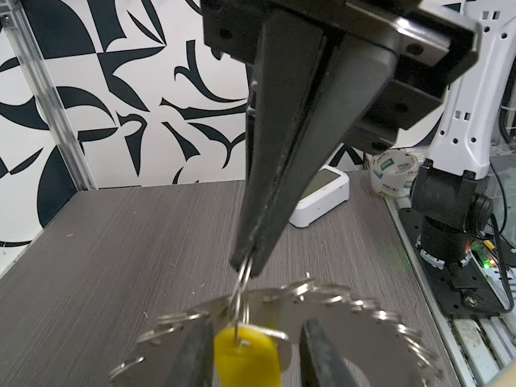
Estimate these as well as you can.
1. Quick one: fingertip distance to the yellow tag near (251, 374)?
1.5 cm
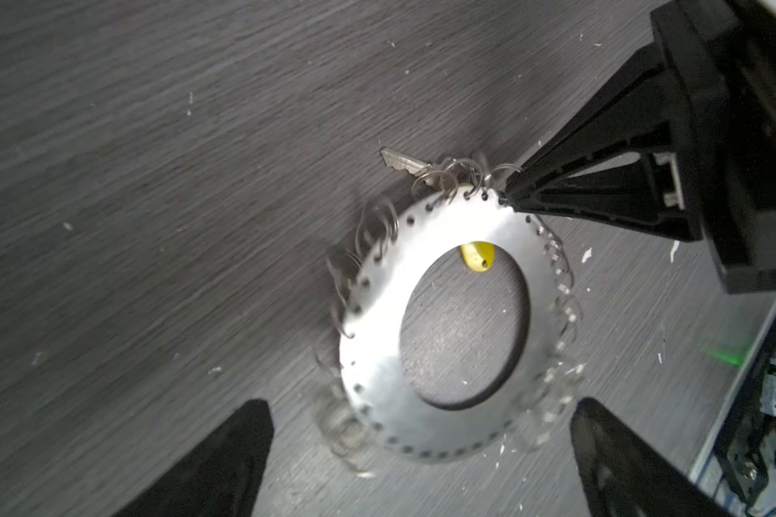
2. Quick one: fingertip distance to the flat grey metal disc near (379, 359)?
6.8 cm
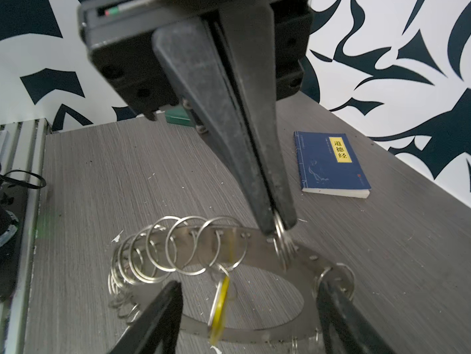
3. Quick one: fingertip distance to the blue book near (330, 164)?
42.4 cm
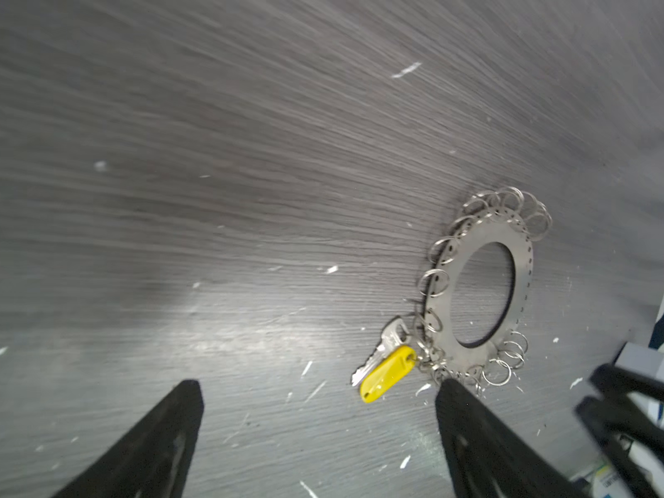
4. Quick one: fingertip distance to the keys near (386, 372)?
11.5 cm
